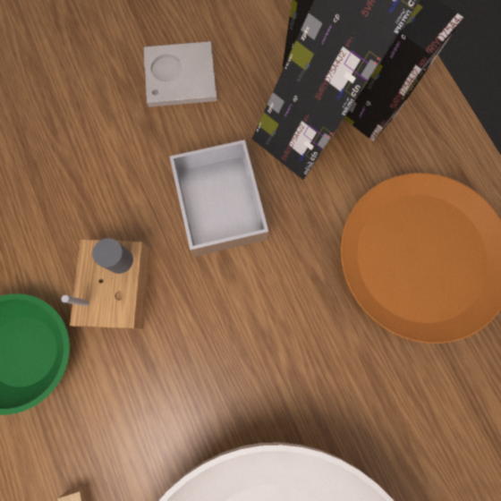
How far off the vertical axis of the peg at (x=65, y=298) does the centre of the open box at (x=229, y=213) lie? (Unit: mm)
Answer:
151
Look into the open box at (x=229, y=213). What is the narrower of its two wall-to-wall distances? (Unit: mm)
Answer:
67
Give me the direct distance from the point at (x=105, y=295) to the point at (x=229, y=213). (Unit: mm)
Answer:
139
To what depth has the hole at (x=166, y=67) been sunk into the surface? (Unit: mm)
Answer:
5
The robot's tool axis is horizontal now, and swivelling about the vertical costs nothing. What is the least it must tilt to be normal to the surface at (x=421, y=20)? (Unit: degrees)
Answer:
90
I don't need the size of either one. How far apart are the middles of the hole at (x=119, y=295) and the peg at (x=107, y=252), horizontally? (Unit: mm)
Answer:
31
